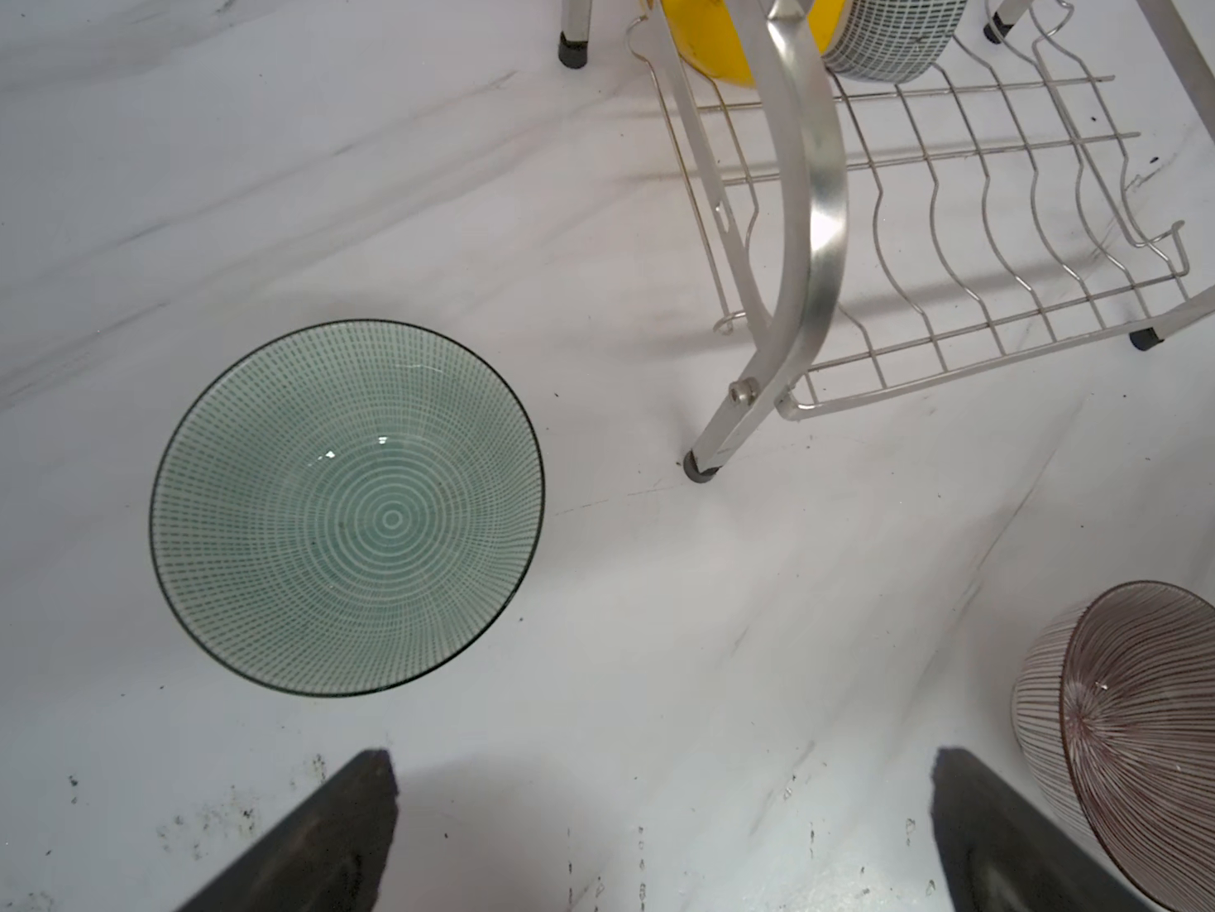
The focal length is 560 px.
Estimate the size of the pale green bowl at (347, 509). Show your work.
Actual size ≈ 11.2 cm
Edge pixels: (259, 347), (434, 668)
Size in the image = sqrt((434 - 259)^2 + (668 - 347)^2) = 366 px
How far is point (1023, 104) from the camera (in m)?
0.387
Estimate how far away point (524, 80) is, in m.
0.301
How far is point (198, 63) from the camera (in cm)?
26.2
